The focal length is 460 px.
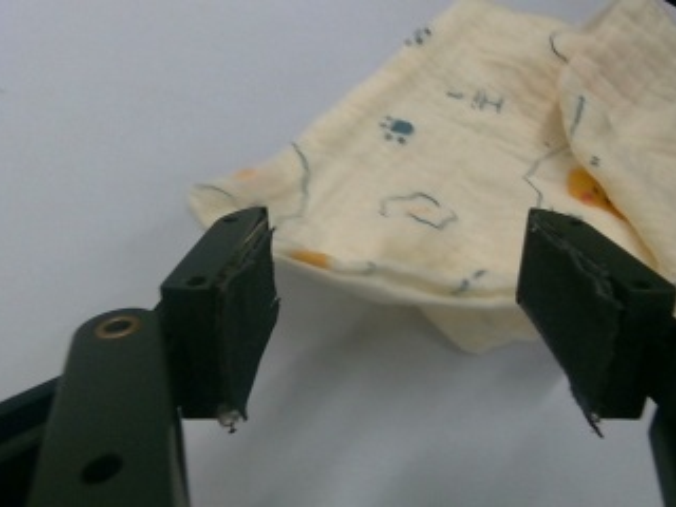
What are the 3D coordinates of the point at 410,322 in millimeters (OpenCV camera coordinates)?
(25, 23, 155)

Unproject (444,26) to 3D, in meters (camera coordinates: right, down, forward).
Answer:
(0.051, -0.109, 0.217)

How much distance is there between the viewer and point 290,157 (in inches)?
6.96

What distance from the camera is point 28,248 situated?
0.162 meters

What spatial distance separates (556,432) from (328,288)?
8.6 centimetres

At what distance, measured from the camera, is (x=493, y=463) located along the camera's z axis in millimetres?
132

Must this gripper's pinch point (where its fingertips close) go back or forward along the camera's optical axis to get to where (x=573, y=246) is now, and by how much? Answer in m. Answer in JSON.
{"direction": "back", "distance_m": 0.030}

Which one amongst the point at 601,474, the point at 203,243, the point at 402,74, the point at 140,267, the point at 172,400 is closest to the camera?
the point at 172,400

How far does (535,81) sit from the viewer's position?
0.204 meters

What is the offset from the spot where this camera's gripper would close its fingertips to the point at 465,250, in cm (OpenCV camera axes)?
(2.8, -0.3, 5.0)

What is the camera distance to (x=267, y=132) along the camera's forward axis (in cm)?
19.8

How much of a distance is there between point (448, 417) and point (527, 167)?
0.107 m

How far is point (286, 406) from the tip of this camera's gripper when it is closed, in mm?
61

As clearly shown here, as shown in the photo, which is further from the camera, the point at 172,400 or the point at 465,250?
the point at 465,250

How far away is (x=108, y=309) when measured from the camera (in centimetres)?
15.2

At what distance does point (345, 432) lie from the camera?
135 mm

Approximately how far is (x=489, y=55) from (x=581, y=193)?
0.270ft

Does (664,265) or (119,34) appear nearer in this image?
(664,265)

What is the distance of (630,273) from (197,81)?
7.76 inches

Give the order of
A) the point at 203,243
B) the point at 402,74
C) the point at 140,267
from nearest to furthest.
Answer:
the point at 203,243 < the point at 140,267 < the point at 402,74

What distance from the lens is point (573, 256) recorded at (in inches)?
3.13

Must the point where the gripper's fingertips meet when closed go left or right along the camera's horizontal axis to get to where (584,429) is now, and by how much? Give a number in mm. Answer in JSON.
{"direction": "right", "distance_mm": 60}

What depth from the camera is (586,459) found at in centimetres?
13.4

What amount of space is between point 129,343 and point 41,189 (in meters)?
0.136

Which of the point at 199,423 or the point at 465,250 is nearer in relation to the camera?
the point at 199,423

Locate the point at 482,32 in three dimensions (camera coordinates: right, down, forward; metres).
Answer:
(0.070, -0.107, 0.218)

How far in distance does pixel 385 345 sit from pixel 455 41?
6.02 inches
